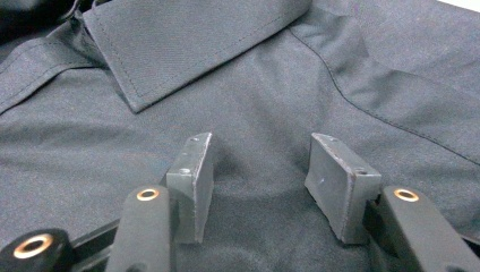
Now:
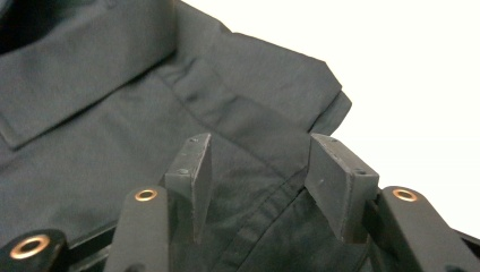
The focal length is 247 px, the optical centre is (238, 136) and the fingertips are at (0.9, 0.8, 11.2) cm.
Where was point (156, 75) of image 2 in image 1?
[293, 36]
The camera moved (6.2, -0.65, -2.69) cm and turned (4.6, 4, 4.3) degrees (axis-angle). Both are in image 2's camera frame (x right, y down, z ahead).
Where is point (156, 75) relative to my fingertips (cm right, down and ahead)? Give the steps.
Same point in image 1: (293, 36)
Lens distortion: small
With the camera's turn undone = (293, 36) rotated by (-4.6, -4, -4.3) degrees = (267, 56)
Disparity in x = 267 - 156 = 111 px
Pixels from centre = 267 - 238 = 29 px
Depth = (focal length · move right - pixels from centre · move ahead) / disparity = (247 · 6.2 - 29 · (-2.69)) / 111 = (1531.4 - (-78.01)) / 111 = 1609.41 / 111 = 14.5 cm
Right of the camera = (x - centre x) · depth / focal length = (156 - 238) · 14.5 / 247 = -4.8 cm
Down from the camera = (y - centre y) · depth / focal length = (75 - 136) · 14.5 / 247 = -3.6 cm
From the fingertips = (right, down, depth) - fingertips = (-4.8, -3.6, 14.5) - (0.9, 0.8, 11.2) = (-5.7, -4.4, 3.3) cm
If I closed now, would that point be between the fingertips? no
